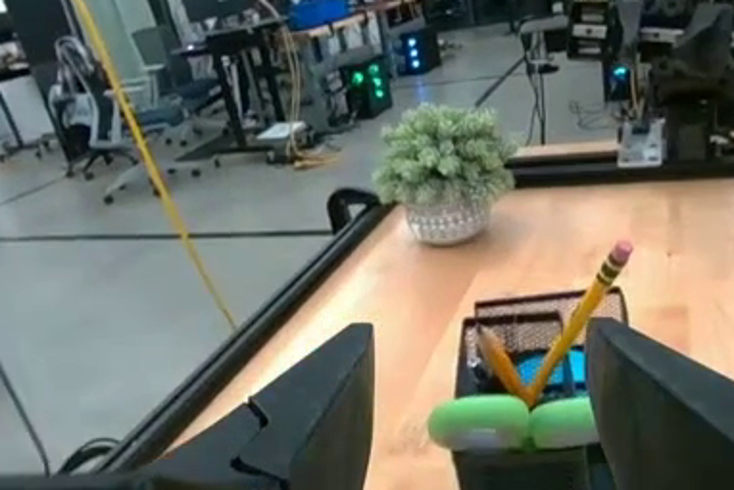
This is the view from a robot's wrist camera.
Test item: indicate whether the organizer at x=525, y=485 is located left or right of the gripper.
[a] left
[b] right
b
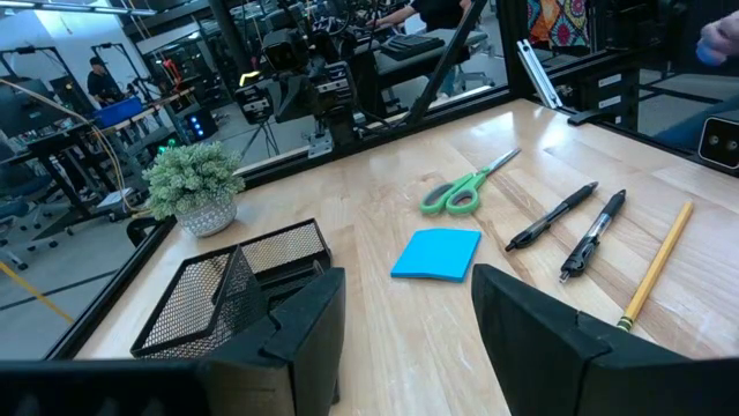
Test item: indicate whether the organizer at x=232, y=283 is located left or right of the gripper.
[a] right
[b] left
b
